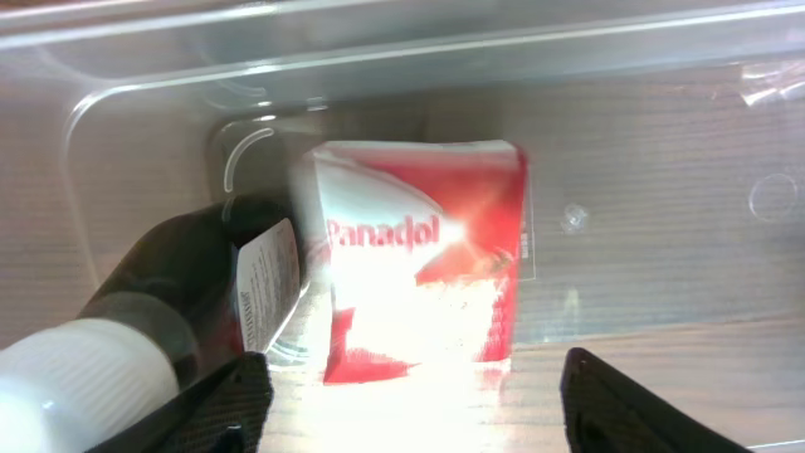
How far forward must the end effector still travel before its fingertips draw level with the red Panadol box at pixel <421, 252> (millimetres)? Approx. 39 millimetres.
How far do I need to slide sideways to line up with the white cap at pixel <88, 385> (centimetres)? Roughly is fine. For the white cap at pixel <88, 385>: 5 centimetres to the left.
